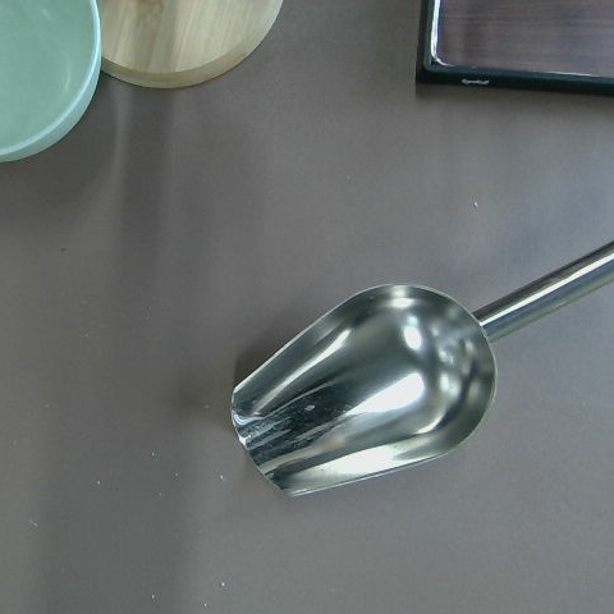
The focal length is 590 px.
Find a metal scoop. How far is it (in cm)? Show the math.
Position in the image: (385, 383)
Edges: (420, 287), (464, 438)
Apparent size = √((464 − 420)² + (438 − 287)²) = 157 px
Real size ≈ 8.6 cm
Depth = focal length × real size ÷ apparent size = 590 × 8.6 ÷ 157 = 32.3 cm
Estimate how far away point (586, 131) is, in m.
0.354
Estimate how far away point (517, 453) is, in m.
0.347
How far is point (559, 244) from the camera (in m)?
0.352
